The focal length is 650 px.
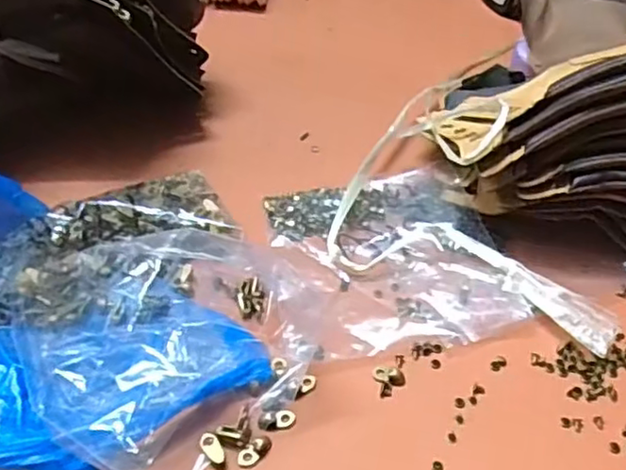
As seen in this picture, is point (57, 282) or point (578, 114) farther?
point (57, 282)

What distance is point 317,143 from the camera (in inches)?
20.89

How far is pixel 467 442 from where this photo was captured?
1.054 feet

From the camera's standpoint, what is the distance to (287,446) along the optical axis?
32.9cm

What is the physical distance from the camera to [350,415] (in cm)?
33.8

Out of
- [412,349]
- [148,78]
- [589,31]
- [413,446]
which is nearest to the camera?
[413,446]

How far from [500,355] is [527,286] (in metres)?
0.048

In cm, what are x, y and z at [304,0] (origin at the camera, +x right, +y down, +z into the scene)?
(-0.8, -26.8, 74.5)

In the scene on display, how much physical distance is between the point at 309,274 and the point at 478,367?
0.122 meters

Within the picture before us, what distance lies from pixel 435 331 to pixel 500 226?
0.109 meters

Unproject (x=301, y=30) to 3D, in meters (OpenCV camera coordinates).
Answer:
(-0.012, -0.218, 0.694)

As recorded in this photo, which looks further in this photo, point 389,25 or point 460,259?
point 389,25

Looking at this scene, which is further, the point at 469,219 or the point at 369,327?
the point at 469,219

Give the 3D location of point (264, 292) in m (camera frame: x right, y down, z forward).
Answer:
(-0.029, 0.035, 0.404)

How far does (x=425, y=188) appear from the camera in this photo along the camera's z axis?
466 millimetres

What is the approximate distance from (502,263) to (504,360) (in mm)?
62

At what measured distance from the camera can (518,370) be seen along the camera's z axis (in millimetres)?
351

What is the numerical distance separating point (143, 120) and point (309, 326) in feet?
1.347

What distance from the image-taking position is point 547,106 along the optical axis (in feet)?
1.243

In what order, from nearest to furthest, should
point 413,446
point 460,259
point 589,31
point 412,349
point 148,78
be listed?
point 413,446 → point 412,349 → point 460,259 → point 589,31 → point 148,78

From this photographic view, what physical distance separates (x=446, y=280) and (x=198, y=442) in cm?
17.5

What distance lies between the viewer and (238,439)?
1.076 feet

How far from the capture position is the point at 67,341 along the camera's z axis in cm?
38.6
